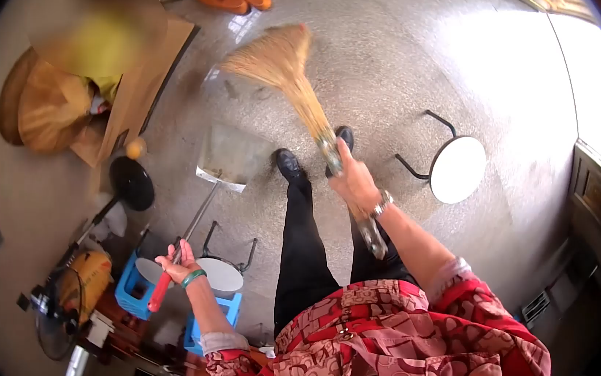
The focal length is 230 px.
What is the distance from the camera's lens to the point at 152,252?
1286mm

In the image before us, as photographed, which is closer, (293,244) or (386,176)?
(293,244)

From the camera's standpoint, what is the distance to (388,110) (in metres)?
0.857

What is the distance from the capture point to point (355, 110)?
34.14 inches

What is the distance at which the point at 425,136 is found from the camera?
908 millimetres

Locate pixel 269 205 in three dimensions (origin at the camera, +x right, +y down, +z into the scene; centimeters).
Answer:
(-15.5, 8.5, 112.4)

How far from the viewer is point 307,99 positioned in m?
0.481

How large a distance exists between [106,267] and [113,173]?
703 millimetres

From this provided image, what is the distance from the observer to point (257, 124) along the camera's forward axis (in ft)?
2.930

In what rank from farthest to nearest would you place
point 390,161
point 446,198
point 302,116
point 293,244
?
point 390,161, point 446,198, point 293,244, point 302,116

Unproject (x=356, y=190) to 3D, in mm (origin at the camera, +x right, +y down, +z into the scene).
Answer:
(99, 5, 390)

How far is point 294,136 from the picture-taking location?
36.83 inches

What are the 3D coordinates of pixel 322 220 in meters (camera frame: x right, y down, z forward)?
(0.115, 0.170, 1.165)

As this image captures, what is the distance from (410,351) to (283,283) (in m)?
0.424

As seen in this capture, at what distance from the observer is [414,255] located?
31.7 cm

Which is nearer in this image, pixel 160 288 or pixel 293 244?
pixel 160 288

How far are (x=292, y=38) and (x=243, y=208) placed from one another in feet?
2.749

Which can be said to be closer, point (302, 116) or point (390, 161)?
point (302, 116)

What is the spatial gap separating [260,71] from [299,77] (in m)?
0.120

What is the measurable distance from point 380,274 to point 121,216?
146.2 centimetres

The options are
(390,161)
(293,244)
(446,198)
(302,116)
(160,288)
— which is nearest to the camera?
(160,288)

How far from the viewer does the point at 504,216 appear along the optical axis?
3.778 feet

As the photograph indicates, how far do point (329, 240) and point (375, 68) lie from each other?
35.92 inches
